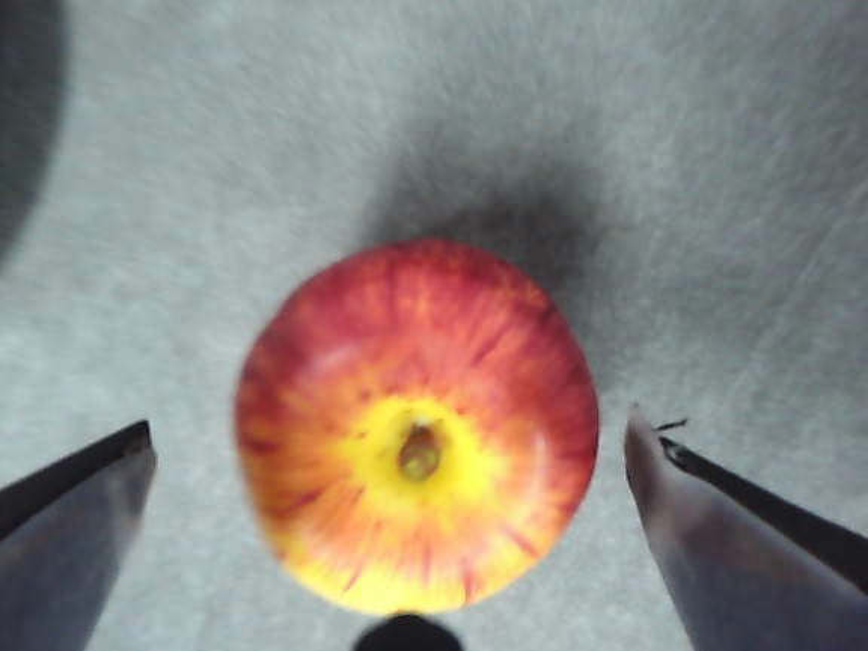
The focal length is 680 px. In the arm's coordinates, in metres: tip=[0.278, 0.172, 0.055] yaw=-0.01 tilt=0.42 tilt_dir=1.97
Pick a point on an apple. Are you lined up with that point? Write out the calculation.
Apple: at (416, 424)
Going straight down, the gripper lands at: (397, 440)
Gap right in the picture ≈ 0.006 m
Gap up in the picture ≈ 0.006 m
Picture right, in the arm's axes = (cos(yaw), sin(yaw)) = (cos(-0.01), sin(-0.01)) = (1.000, -0.010)
Picture up, in the arm's axes = (-sin(yaw), cos(yaw)) = (0.010, 1.000)
Move = gap right × picture right + gap up × picture up = 0.006 × (1.000, -0.010) + 0.006 × (0.010, 1.000) = (0.006, 0.006) m
Target = tip + move = (0.278, 0.172) + (0.006, 0.006) = (0.284, 0.178) m
Distance to move = √(0.006² + 0.006²) = 0.008 m
Lined up (within 0.02 m)? 0.008 < 0.02, so yes
